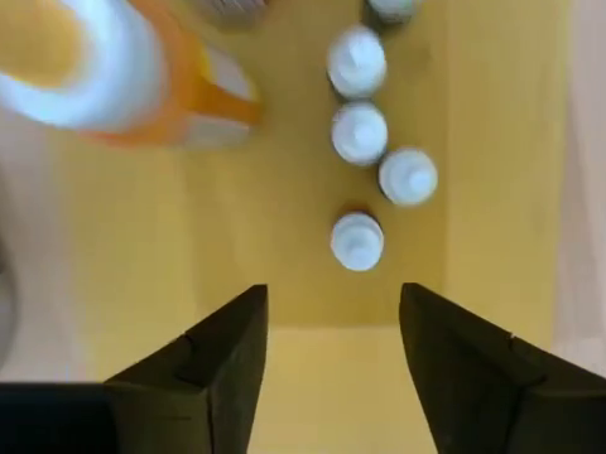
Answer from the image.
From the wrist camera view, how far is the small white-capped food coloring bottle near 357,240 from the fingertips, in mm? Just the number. 46
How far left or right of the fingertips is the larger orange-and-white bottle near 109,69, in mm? left: 43
